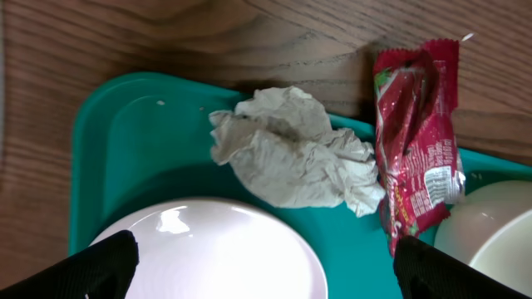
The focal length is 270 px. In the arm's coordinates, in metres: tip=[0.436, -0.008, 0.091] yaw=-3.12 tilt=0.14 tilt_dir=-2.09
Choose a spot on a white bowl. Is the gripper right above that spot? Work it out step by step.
White bowl: pixel (485, 233)
Going straight down, the gripper lands at: (257, 172)
Offset right in the image ≈ 0.146 m
Offset up in the image ≈ -0.042 m
Image right, in the arm's axes = (cos(yaw), sin(yaw)) = (cos(-3.12), sin(-3.12)) = (-1.000, -0.022)
Image up, in the arm's axes = (-sin(yaw), cos(yaw)) = (0.022, -1.000)
Move = offset right × image right + offset up × image up = 0.146 × (-1.000, -0.022) + (-0.042) × (0.022, -1.000) = (-0.147, 0.039) m
Goal = tip + move = (0.436, -0.008) + (-0.147, 0.039) = (0.289, 0.031) m
Length of the move = √((-0.147)² + 0.039²) = 0.152 m
Lined up (within 0.02 m)? 0.152 ≥ 0.02, so no
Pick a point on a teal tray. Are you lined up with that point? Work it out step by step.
Teal tray: pixel (143, 165)
Going straight down, the gripper lands at: (257, 172)
Offset right in the image ≈ -0.076 m
Offset up in the image ≈ -0.007 m, ignoring height (the point only appears above the landing spot because of the viewpoint)
Image right, in the arm's axes = (cos(yaw), sin(yaw)) = (cos(-3.12), sin(-3.12)) = (-1.000, -0.022)
Image up, in the arm's axes = (-sin(yaw), cos(yaw)) = (0.022, -1.000)
Move = offset right × image right + offset up × image up = -0.076 × (-1.000, -0.022) + (-0.007) × (0.022, -1.000) = (0.076, 0.009) m
Goal = tip + move = (0.436, -0.008) + (0.076, 0.009) = (0.512, 0.001) m
Length of the move = √(0.076² + 0.009²) = 0.077 m
Lined up (within 0.02 m)? 0.077 ≥ 0.02, so no
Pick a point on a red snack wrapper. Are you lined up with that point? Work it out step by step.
Red snack wrapper: pixel (414, 74)
Going straight down, the gripper lands at: (257, 172)
Offset right in the image ≈ 0.083 m
Offset up in the image ≈ 0.056 m
Image right, in the arm's axes = (cos(yaw), sin(yaw)) = (cos(-3.12), sin(-3.12)) = (-1.000, -0.022)
Image up, in the arm's axes = (-sin(yaw), cos(yaw)) = (0.022, -1.000)
Move = offset right × image right + offset up × image up = 0.083 × (-1.000, -0.022) + 0.056 × (0.022, -1.000) = (-0.082, -0.058) m
Goal = tip + move = (0.436, -0.008) + (-0.082, -0.058) = (0.354, -0.066) m
Length of the move = √((-0.082)² + (-0.058)²) = 0.100 m
Lined up (within 0.02 m)? 0.100 ≥ 0.02, so no
